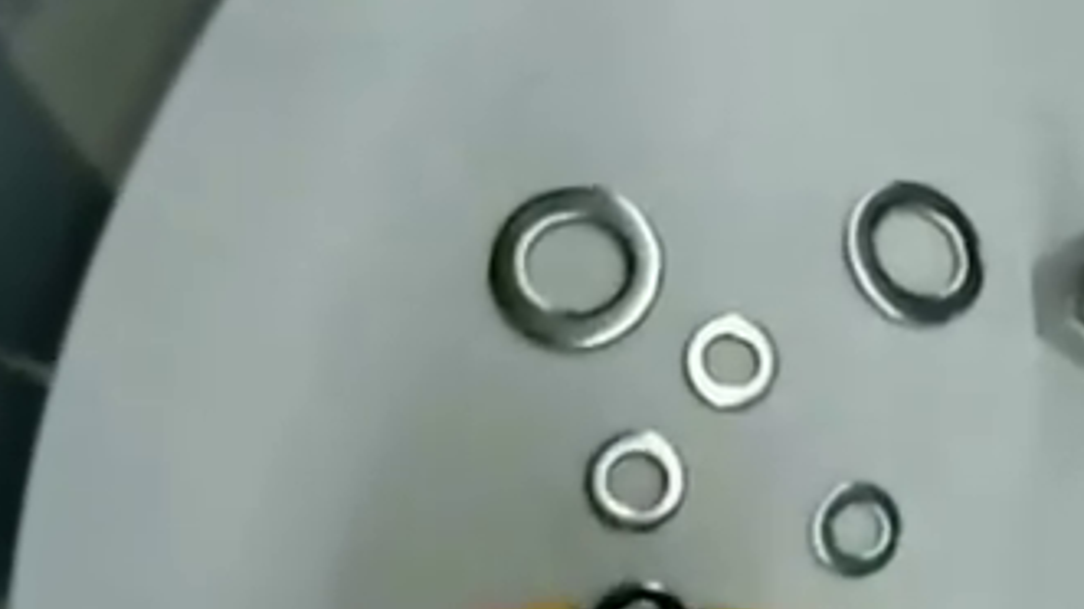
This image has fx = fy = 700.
Where, left or right, would the small washer at column 728, row 329 be in a top-bottom flipped copy of the picture?
Answer:
Right
To push the small washer at column 728, row 329 off the farther of the photo's left and right edges, which side of it do I poke, left or right?
Answer:
Right
